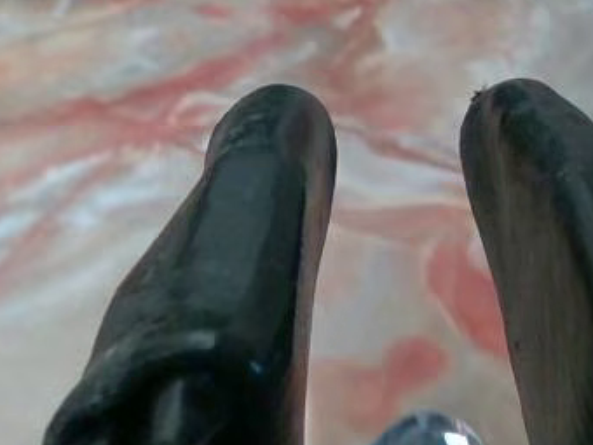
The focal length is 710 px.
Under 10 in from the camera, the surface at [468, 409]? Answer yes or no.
yes

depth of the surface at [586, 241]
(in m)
0.062 m

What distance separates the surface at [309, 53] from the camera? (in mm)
385 mm

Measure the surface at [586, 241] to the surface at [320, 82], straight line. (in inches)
12.1 in

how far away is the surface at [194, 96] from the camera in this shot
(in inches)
13.9 in

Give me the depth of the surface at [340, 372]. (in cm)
21.9 cm

